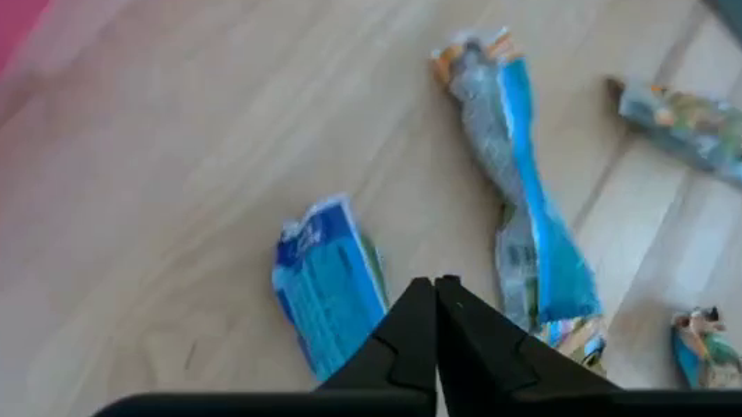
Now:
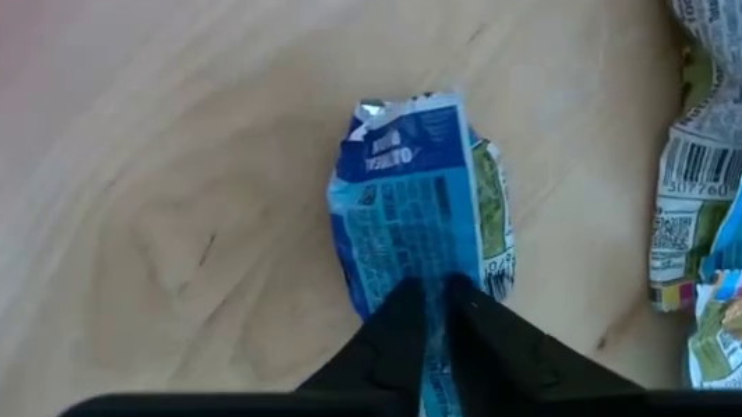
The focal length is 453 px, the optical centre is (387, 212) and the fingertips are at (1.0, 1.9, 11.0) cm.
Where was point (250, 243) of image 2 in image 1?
[220, 347]
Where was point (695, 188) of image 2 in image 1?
[519, 271]
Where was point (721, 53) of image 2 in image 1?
[506, 189]
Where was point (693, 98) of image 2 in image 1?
[505, 215]
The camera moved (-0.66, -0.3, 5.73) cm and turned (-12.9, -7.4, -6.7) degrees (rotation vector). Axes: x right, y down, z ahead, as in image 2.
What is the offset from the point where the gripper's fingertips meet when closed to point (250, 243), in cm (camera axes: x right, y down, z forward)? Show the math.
Match in image 1: (220, 347)
Lens distortion: small, but the point shifts too little to triangulate reliably
Estimated depth ~ 10.3 cm
Right of the camera = (x - centre x) * depth / focal length = (250 - 387) * 10.3 / 453 = -3.1 cm
Down from the camera = (y - centre y) * depth / focal length = (243 - 212) * 10.3 / 453 = 0.7 cm
From the fingertips = (right, down, depth) - fingertips = (-3.1, 0.7, 10.3) - (1.0, 1.9, 11.0) = (-4.1, -1.2, -0.7) cm
Between the fingers? maybe
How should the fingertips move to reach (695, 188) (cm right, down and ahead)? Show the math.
Match in image 1: (519, 271)
Lens distortion: small
With the camera's turn undone = (519, 271) rotated by (12.9, 7.4, 6.7) degrees = (582, 188)
Parallax in x = 582 - 695 = -113 px
Pixels from centre = 582 - 387 = 195 px
Depth = (focal length * move right - pixels from centre * move ahead) / parallax = (453 * (-0.66) - 195 * 5.73) / (-113) = (-298.98 - 1117.35) / (-113) = -1416.33 / (-113) = 12.5 cm
Right of the camera = (x - centre x) * depth / focal length = (695 - 387) * 12.5 / 453 = 8.5 cm
Down from the camera = (y - centre y) * depth / focal length = (188 - 212) * 12.5 / 453 = -0.7 cm
From the fingertips = (right, down, depth) - fingertips = (8.5, -0.7, 12.5) - (1.0, 1.9, 11.0) = (7.5, -2.6, 1.5) cm
Between the fingers? no
